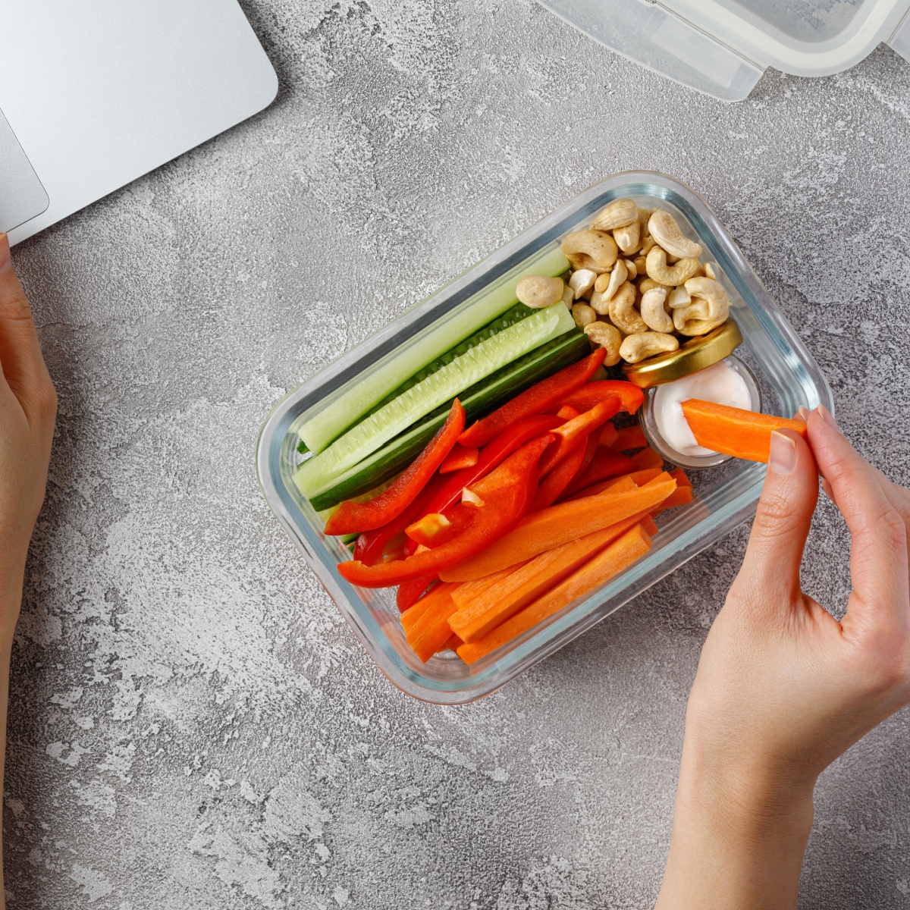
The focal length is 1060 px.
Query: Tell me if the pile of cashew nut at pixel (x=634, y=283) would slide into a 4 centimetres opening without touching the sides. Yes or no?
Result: No.
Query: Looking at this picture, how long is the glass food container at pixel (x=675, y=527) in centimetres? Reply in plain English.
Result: About 22.1 centimetres, I think.
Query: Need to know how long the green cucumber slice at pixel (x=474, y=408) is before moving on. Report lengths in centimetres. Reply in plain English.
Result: I'd put the green cucumber slice at pixel (x=474, y=408) at 13.0 centimetres.
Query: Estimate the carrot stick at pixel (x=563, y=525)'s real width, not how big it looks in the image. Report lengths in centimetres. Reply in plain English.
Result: Roughly 1.5 centimetres.
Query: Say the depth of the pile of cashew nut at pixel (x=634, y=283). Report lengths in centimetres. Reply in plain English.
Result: The camera is 43.4 centimetres from the pile of cashew nut at pixel (x=634, y=283).
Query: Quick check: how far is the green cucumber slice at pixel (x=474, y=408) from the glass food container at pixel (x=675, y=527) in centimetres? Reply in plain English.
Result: 10.3 centimetres or so.
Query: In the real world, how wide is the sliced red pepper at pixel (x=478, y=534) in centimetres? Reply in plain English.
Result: Somewhere near 1.7 centimetres.
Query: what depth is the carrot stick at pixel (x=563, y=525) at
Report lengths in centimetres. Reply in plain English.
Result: The carrot stick at pixel (x=563, y=525) sits about 42.2 centimetres away.
